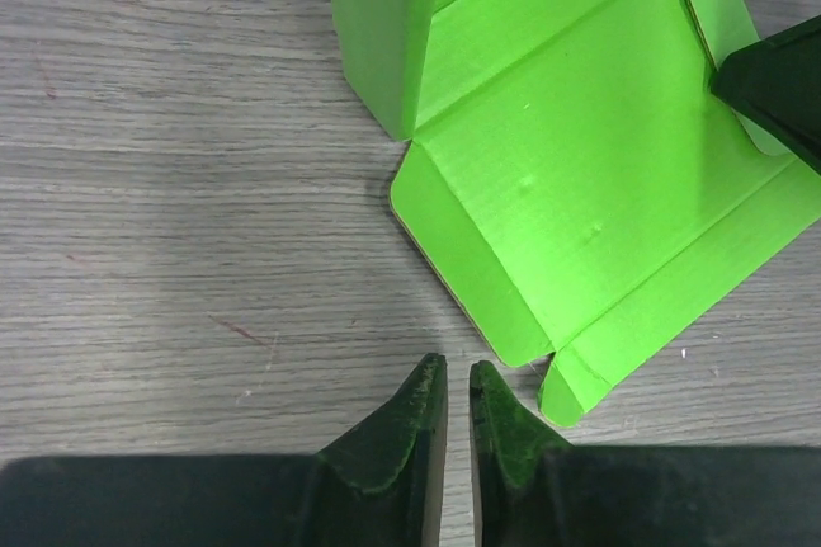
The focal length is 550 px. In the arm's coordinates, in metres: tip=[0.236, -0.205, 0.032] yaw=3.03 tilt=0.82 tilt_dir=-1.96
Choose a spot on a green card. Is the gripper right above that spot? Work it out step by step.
Green card: at (593, 202)
Where the gripper would land: (438, 361)
Error right in the image ~ 0.049 m
Error up in the image ~ 0.049 m
Image right, in the arm's axes = (cos(yaw), sin(yaw)) = (cos(3.03), sin(3.03)) = (-0.994, 0.111)
Image up, in the arm's axes = (-sin(yaw), cos(yaw)) = (-0.111, -0.994)
Move = error right * image right + error up * image up = 0.049 * (-0.994, 0.111) + 0.049 * (-0.111, -0.994) = (-0.054, -0.043) m
Target = tip + move = (0.236, -0.205) + (-0.054, -0.043) = (0.182, -0.248) m
Distance to move = sqrt((-0.054)**2 + (-0.043)**2) = 0.069 m
Lined up (within 0.02 m)? 0.069 >= 0.02, so no
